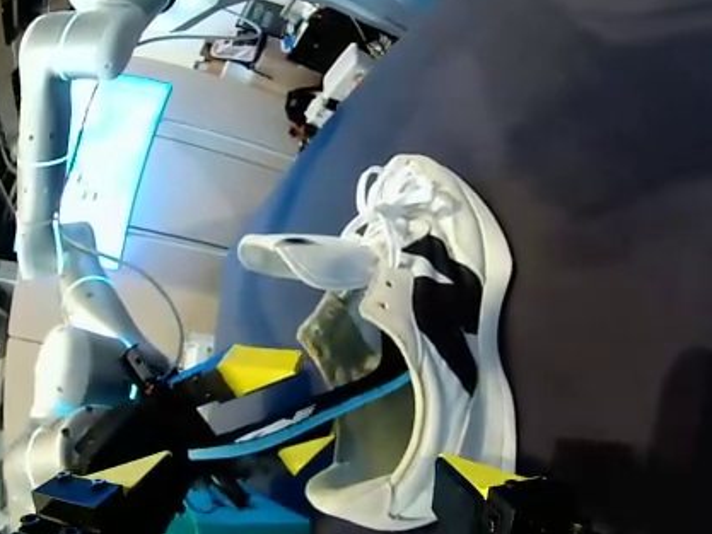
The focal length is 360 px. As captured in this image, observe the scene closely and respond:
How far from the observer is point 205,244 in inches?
87.89

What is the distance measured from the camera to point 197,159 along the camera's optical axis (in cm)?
238.2

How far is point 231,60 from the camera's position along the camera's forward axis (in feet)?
8.90

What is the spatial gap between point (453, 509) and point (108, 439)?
181 mm

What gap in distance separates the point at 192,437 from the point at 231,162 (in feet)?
8.66

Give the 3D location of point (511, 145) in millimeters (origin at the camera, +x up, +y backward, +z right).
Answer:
(102, -267, 129)

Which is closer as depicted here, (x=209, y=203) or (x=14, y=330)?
(x=14, y=330)

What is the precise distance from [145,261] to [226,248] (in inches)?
21.45

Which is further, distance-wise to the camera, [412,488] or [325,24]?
[325,24]

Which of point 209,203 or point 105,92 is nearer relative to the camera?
point 105,92

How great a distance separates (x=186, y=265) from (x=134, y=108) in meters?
1.07

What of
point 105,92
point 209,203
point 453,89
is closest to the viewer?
point 453,89

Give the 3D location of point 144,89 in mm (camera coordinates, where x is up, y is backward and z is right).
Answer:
(996, -1506, -1053)

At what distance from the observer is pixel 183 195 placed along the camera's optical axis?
2.25 metres

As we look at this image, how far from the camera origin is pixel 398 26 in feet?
2.47

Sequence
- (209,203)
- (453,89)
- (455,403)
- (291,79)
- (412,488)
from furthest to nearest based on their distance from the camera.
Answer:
(291,79)
(209,203)
(453,89)
(455,403)
(412,488)

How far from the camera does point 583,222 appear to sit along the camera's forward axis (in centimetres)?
20.1

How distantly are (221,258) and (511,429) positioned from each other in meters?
2.31

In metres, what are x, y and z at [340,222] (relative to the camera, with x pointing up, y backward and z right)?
(0.060, -0.484, -0.020)

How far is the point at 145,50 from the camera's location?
240.9 cm

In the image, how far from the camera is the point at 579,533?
1.86 inches

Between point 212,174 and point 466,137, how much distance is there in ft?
8.01

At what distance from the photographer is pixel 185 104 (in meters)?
2.46
